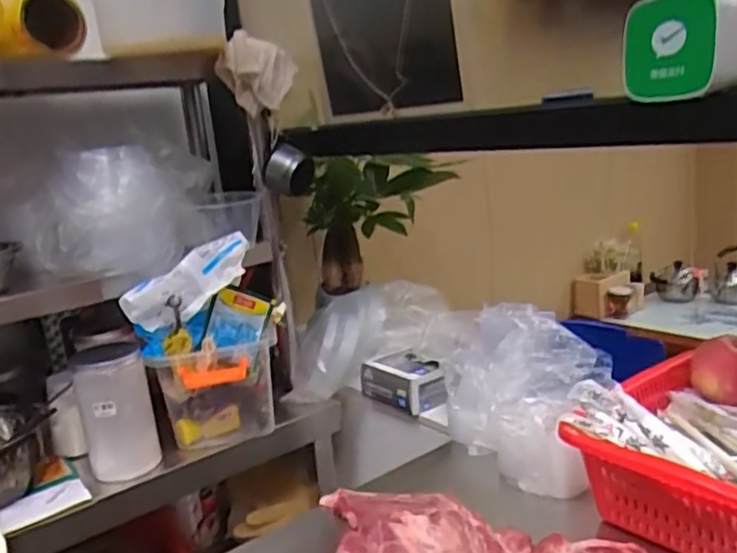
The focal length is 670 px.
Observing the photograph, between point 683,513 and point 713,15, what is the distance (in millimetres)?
461

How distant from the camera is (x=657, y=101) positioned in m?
0.611

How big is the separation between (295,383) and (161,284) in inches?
13.46

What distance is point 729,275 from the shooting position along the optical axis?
177.2 centimetres

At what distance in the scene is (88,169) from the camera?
102.2 cm

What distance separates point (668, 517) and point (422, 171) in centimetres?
78.1

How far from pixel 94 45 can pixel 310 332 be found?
60.9 cm

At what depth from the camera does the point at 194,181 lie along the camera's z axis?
4.156 ft

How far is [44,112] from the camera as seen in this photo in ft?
3.751

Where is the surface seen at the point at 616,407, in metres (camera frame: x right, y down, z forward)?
(0.271, 0.143, 0.736)

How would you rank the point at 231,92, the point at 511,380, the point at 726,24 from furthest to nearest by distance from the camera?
the point at 231,92 > the point at 511,380 > the point at 726,24

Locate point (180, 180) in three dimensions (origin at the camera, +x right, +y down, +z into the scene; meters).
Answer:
(-0.346, -0.177, 1.243)

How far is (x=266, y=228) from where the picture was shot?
1.306 metres

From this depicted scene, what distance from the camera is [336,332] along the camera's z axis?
119.9 cm

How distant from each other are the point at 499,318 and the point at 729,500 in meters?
0.482

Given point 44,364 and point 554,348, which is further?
point 44,364

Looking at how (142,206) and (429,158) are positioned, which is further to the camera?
(429,158)

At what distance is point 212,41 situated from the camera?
106.7 centimetres

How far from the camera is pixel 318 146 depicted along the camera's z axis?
3.793 feet

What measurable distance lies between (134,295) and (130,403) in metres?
0.164

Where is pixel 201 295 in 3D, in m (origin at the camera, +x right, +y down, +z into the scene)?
(-0.260, 0.029, 1.049)

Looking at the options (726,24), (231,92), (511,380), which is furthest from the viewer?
(231,92)

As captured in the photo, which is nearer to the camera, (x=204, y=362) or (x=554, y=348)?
(x=554, y=348)
